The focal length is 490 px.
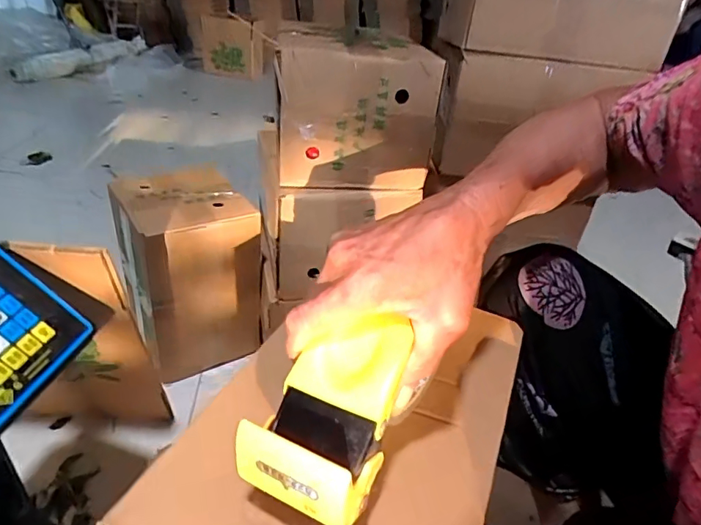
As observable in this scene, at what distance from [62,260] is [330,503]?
41.6cm

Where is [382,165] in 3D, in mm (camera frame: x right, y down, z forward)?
(48, -146, 733)

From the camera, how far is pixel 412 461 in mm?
307

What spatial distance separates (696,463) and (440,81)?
556 mm

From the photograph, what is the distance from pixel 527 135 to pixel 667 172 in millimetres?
98

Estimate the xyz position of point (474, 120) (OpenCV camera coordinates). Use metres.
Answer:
(0.196, -0.226, 0.776)

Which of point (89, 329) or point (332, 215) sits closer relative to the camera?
point (89, 329)

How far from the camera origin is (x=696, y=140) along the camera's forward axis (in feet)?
1.02

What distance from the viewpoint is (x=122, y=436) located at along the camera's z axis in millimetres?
759

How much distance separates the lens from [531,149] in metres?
0.36

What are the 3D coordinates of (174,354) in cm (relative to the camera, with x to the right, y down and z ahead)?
(-31.0, 16.2, 85.8)

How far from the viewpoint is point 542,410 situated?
0.45m

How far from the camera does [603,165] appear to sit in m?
0.38

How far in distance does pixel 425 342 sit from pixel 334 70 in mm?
539

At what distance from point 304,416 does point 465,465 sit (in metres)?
0.12

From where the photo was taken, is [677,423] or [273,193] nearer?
[677,423]

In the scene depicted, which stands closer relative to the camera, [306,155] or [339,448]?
[339,448]

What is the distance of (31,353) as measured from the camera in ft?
1.48

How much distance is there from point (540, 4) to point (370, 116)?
12.37 inches

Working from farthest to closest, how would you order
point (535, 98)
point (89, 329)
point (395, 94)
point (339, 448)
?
point (535, 98) > point (395, 94) > point (89, 329) > point (339, 448)

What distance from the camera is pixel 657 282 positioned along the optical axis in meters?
0.75

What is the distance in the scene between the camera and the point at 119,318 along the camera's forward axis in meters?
0.58

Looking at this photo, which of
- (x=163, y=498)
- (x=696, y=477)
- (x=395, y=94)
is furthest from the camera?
(x=395, y=94)
